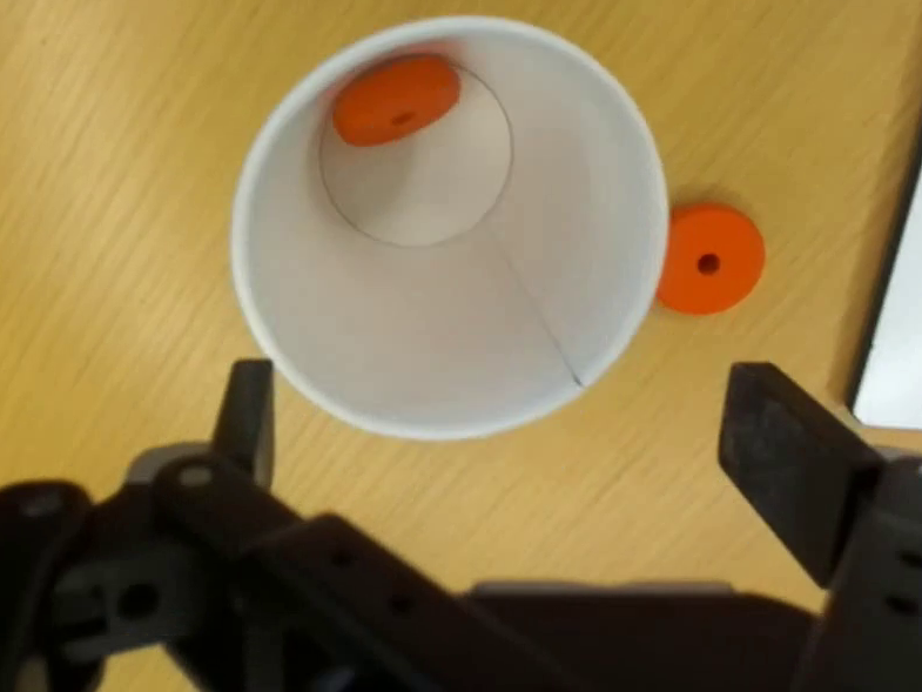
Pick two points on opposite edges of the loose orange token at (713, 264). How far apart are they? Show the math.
Physical size: about 3.6 cm
Opposite edges: (704, 315), (724, 205)
Size in the image = sqrt((724 - 704)^2 + (315 - 205)^2) = 112 px
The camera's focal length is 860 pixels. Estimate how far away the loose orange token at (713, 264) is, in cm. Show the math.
Depth = focal length * physical size / size in the image = 860 * 3.6 / 112 = 27.6 cm
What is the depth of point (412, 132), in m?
0.27
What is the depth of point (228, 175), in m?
0.28
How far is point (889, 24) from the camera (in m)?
0.26
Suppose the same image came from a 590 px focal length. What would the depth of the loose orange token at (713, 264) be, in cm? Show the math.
Depth = focal length * physical size / size in the image = 590 * 3.6 / 112 = 19.0 cm
